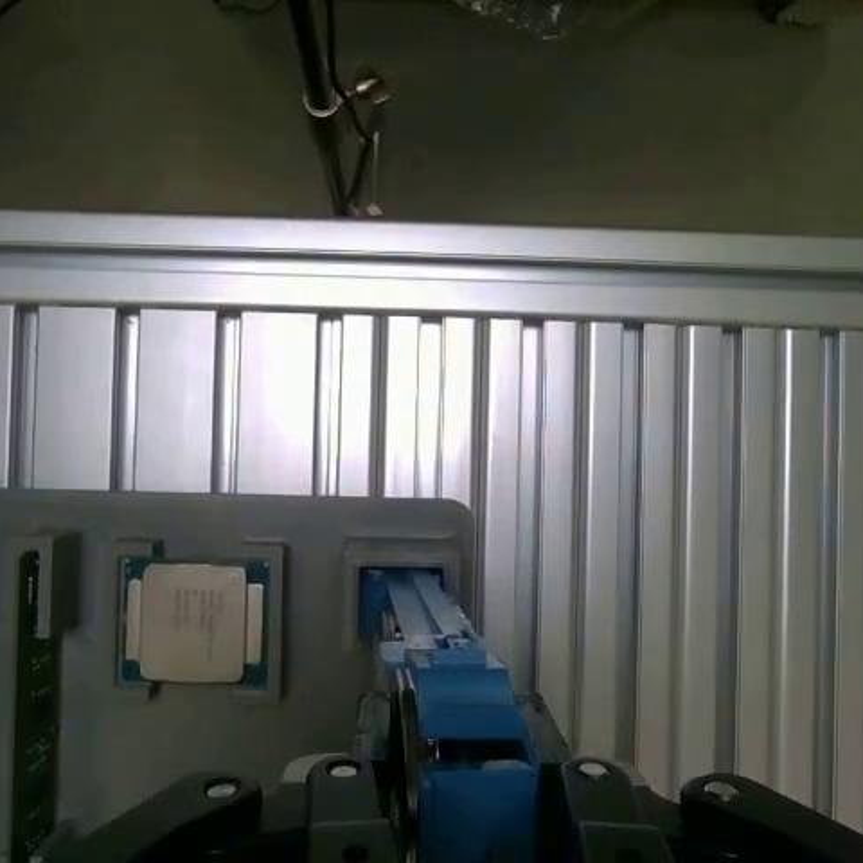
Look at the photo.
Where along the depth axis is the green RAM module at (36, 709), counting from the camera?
roughly 0.244 m
